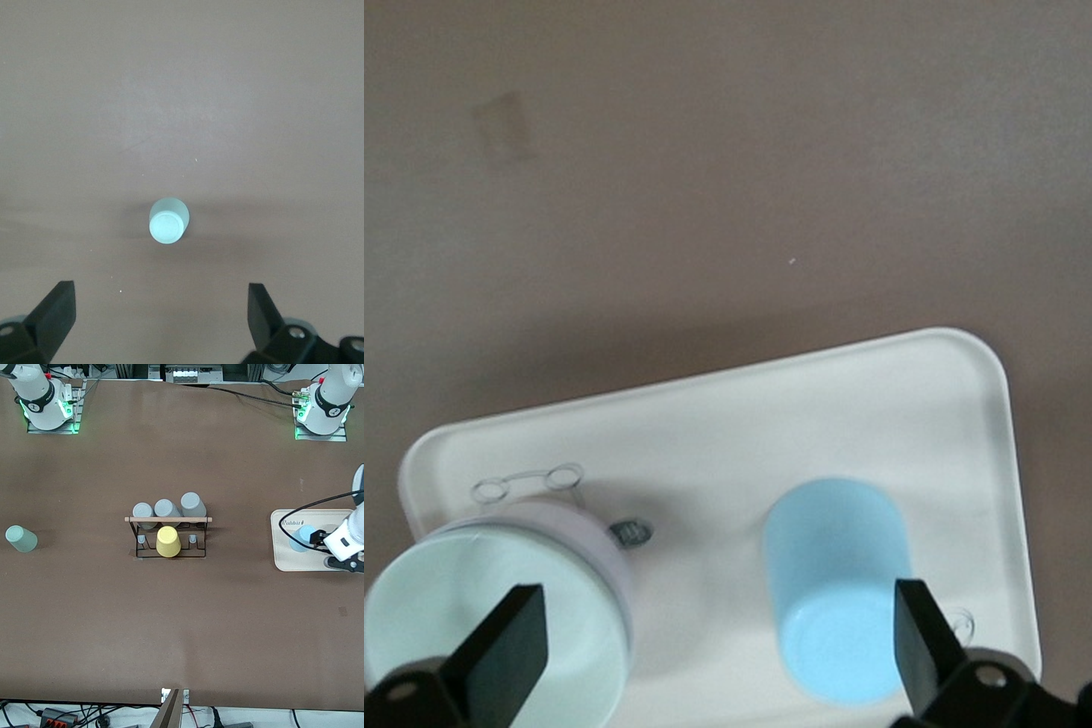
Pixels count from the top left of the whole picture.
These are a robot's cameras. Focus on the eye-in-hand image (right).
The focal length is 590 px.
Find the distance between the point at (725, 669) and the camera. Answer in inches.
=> 12.7
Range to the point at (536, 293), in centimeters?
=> 29.0
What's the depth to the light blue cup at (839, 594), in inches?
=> 8.4
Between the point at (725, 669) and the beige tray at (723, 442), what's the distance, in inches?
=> 5.2
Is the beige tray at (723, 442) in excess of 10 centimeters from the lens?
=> Yes.
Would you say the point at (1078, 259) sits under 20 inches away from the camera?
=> Yes.
